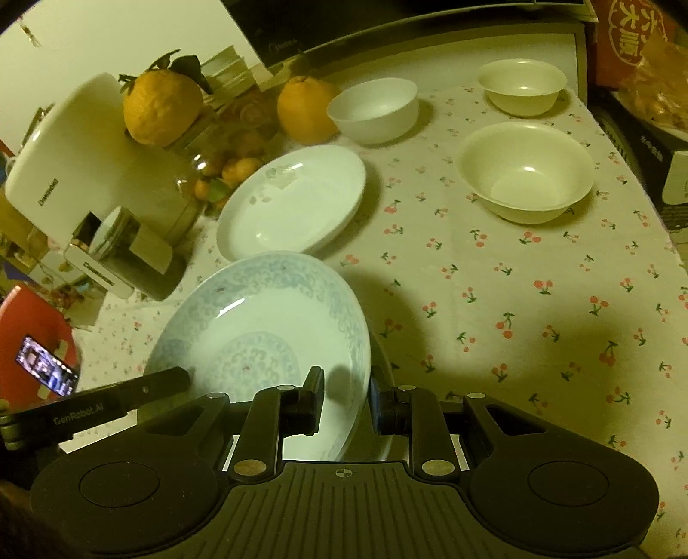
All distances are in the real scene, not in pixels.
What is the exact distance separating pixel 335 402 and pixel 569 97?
0.432 metres

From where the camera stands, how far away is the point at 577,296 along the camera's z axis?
180mm

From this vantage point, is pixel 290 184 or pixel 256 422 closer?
pixel 256 422

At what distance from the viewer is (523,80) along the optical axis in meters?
0.291

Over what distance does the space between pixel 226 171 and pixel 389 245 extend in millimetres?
255

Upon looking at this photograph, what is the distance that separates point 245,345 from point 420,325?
0.391 ft

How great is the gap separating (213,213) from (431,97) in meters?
0.346

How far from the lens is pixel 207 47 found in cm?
39.8

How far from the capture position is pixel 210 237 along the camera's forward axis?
1.290 ft

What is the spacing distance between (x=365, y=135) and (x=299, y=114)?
100 mm

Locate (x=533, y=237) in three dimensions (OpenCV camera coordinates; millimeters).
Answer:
(147, -46, 216)

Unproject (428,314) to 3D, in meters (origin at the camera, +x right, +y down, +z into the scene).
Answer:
(0.059, 0.012, 0.223)

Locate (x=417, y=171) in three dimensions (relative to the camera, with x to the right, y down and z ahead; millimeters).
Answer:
(74, -127, 302)

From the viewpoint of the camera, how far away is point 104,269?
332 mm

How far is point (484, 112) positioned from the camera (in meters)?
0.317

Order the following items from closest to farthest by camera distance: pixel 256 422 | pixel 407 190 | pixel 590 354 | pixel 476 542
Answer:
pixel 476 542
pixel 256 422
pixel 590 354
pixel 407 190

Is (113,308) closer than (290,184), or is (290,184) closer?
(290,184)

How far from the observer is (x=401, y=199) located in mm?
290

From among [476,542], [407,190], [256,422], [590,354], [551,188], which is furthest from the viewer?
[407,190]

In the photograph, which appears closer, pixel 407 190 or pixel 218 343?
pixel 218 343

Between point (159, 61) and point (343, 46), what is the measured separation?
0.252 m

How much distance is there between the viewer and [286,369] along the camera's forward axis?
17.3 centimetres

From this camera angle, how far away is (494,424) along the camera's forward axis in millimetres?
70
